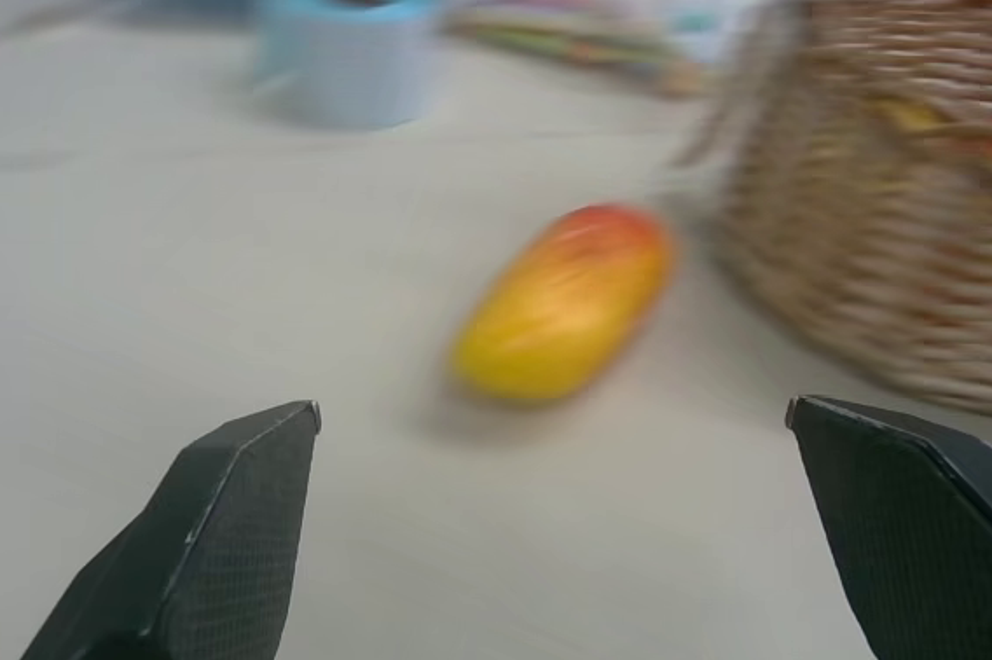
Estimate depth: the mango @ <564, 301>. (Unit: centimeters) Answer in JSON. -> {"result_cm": 23.9}
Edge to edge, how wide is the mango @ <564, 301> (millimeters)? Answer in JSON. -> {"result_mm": 52}
